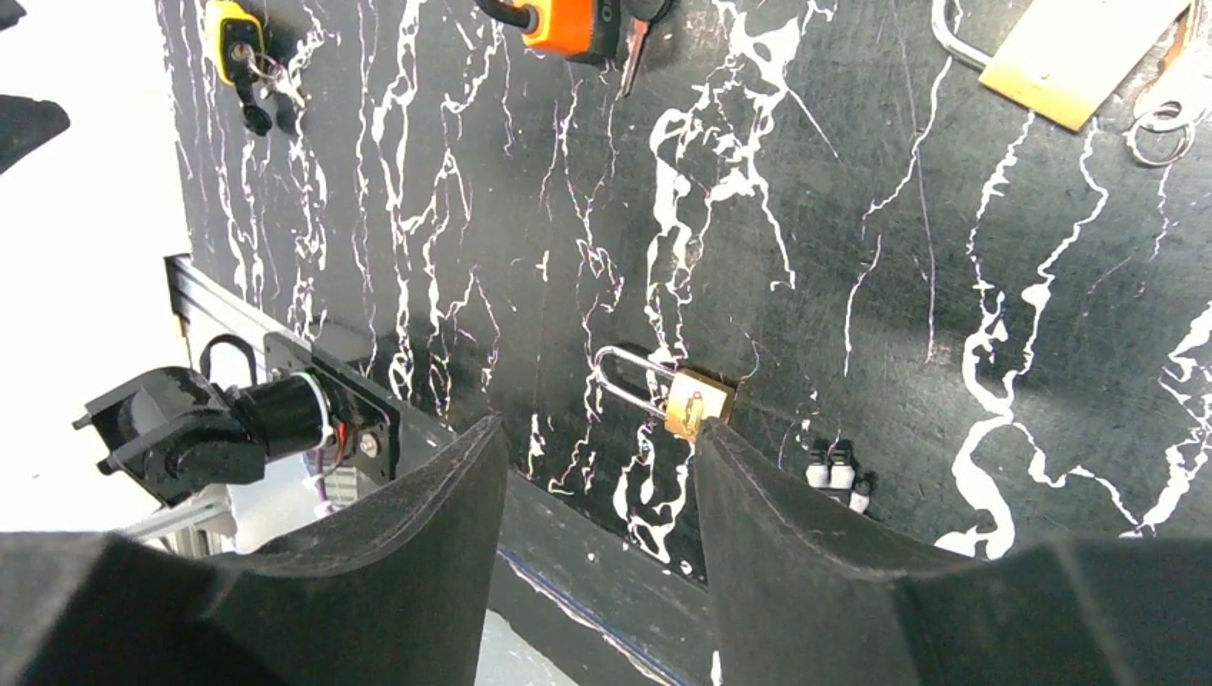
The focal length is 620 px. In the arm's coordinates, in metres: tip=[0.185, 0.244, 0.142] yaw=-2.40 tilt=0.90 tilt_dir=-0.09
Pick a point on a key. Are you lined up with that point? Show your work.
Key: at (633, 53)
Spot straight below the gripper: (796, 329)
Offset right in the picture ~ -0.077 m
Offset up in the picture ~ 0.110 m
Picture right, in the arm's axes = (cos(yaw), sin(yaw)) = (cos(-2.40), sin(-2.40)) = (-0.737, -0.675)
Picture up, in the arm's axes = (-sin(yaw), cos(yaw)) = (0.675, -0.737)
Move = offset right * picture right + offset up * picture up = -0.077 * (-0.737, -0.675) + 0.110 * (0.675, -0.737) = (0.131, -0.029) m
Target = tip + move = (0.185, 0.244) + (0.131, -0.029) = (0.316, 0.215) m
Length of the move = sqrt(0.131**2 + (-0.029)**2) = 0.134 m
Lined up (within 0.02 m)? 0.134 >= 0.02, so no
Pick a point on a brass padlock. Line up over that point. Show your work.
Brass padlock: at (701, 396)
Spot straight below the gripper: (796, 329)
Offset right in the picture ~ -0.037 m
Offset up in the picture ~ -0.033 m
Picture right, in the arm's axes = (cos(yaw), sin(yaw)) = (cos(-2.40), sin(-2.40)) = (-0.737, -0.675)
Picture up, in the arm's axes = (-sin(yaw), cos(yaw)) = (0.675, -0.737)
Move = offset right * picture right + offset up * picture up = -0.037 * (-0.737, -0.675) + (-0.033) * (0.675, -0.737) = (0.005, 0.049) m
Target = tip + move = (0.185, 0.244) + (0.005, 0.049) = (0.190, 0.293) m
Length of the move = sqrt(0.005**2 + 0.049**2) = 0.049 m
Lined up before moving (within 0.02 m)? 0.049 >= 0.02, so no
